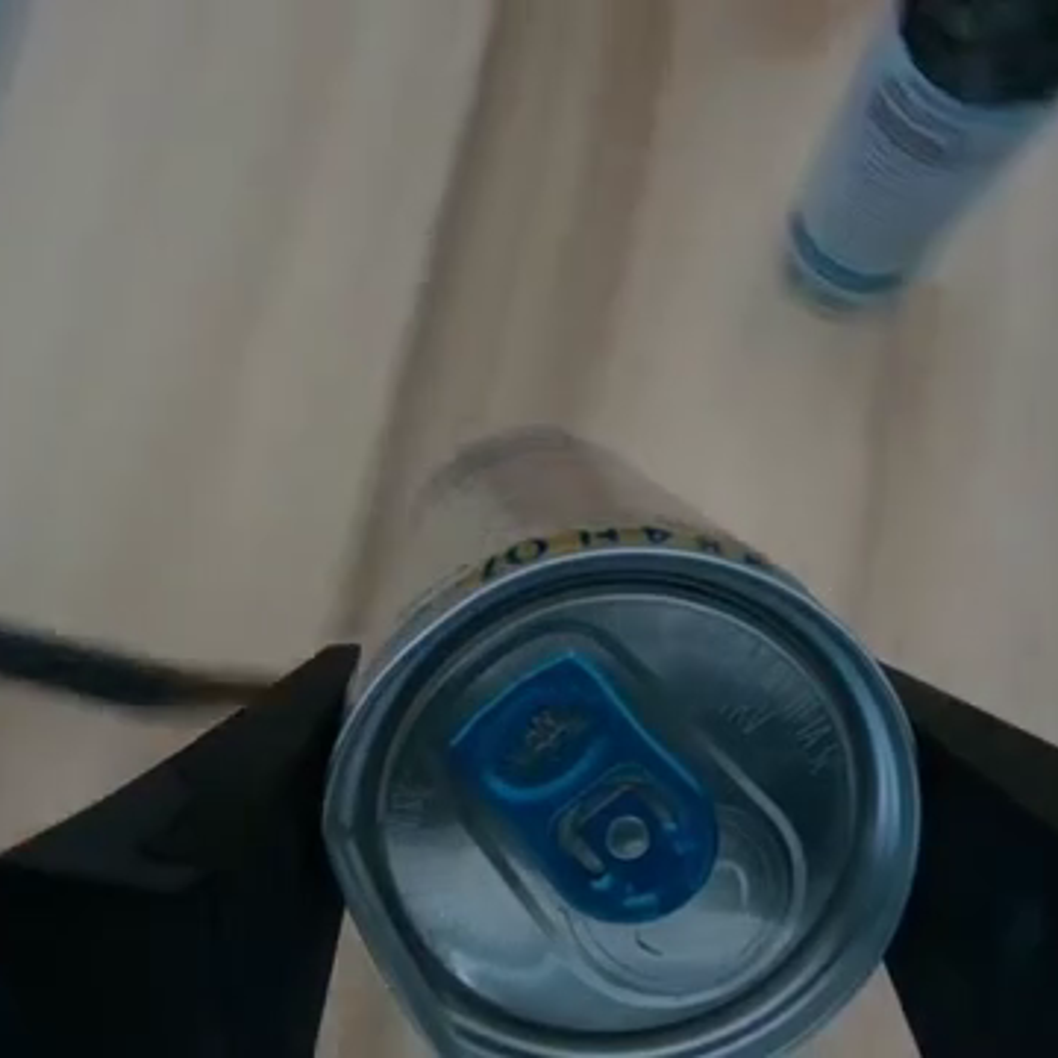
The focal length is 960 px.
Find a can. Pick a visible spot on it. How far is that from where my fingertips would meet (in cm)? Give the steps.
Where the fingertips would meet: at (620, 705), depth ≈ 11.0 cm
Can: at (621, 794), depth ≈ 8.1 cm
Forward = object depth − fingertip depth = 8.1 − 11.0 = -2.9 cm
Right of the fingertips ≈ -0.3 cm
Down from the fingertips ≈ 0.3 cm
Total distance = √(forward² + right² + down²) = √((-2.9)² + (-0.3)² + 0.3²) = 2.9 cm
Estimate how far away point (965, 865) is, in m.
0.077
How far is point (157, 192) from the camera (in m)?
0.375
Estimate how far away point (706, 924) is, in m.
0.084
